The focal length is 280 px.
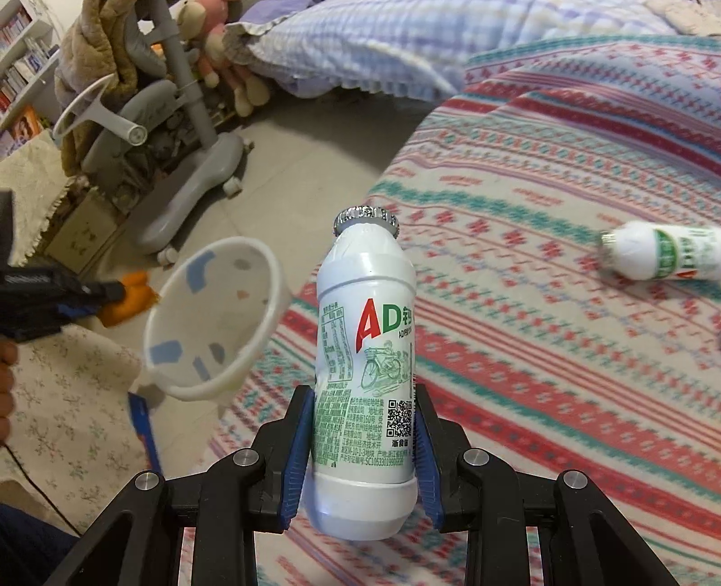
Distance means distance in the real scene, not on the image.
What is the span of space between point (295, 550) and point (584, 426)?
16.3 cm

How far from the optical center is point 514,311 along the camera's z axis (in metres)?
0.153

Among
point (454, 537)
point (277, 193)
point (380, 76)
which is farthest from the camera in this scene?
point (277, 193)

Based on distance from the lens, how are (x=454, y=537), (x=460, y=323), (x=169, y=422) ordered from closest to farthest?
1. (x=454, y=537)
2. (x=460, y=323)
3. (x=169, y=422)

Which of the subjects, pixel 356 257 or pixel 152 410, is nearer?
pixel 356 257

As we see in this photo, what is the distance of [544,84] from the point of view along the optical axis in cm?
19.3

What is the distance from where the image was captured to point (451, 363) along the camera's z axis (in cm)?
15.3

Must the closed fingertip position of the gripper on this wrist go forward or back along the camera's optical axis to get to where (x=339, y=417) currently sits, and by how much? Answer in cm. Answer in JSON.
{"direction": "back", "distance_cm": 3.5}

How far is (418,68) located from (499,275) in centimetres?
38.9

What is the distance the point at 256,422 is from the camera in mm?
176

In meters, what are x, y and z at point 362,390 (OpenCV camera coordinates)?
(0.001, 0.027, 0.095)

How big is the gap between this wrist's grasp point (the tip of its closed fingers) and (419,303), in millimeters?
69

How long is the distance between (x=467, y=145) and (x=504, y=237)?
11.2 cm

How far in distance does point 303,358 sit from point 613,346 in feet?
0.600

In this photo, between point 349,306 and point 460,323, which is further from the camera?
point 460,323

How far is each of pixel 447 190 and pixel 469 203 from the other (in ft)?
0.076

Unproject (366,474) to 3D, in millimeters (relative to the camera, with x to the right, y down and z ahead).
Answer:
(2, 53, 85)

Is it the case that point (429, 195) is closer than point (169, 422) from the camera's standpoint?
Yes

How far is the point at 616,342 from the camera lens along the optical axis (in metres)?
0.122

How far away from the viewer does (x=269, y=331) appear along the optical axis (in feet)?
0.713

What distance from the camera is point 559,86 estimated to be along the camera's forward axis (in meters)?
0.183

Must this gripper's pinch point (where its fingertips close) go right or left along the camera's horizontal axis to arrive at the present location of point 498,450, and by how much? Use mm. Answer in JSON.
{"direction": "right", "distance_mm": 64}

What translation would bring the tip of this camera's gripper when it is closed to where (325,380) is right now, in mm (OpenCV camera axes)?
(-13, -10, -26)

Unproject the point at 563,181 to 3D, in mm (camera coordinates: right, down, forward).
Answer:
(152, -91, 180)

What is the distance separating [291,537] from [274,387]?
0.094 m

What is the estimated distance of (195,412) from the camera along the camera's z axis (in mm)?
557

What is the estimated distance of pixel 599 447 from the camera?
0.335 ft
